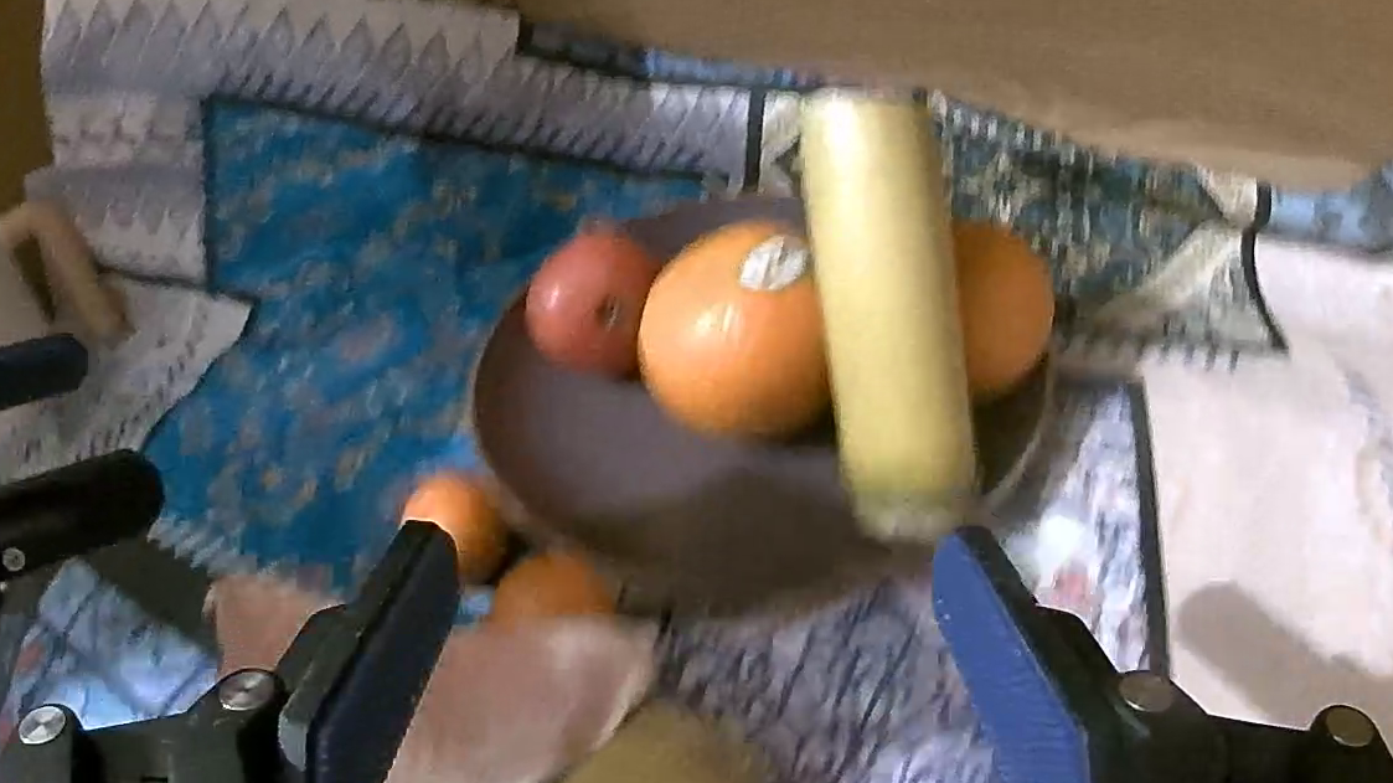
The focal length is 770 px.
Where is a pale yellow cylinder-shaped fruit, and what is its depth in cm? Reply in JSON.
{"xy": [888, 318], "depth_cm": 18.6}
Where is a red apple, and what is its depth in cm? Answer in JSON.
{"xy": [591, 299], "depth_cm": 24.8}
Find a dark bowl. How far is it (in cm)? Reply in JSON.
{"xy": [615, 479], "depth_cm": 23.6}
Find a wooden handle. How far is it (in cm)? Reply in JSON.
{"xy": [77, 272], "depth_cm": 31.3}
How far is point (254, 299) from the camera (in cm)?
35.2
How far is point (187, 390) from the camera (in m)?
0.32
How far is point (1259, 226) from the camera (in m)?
0.27
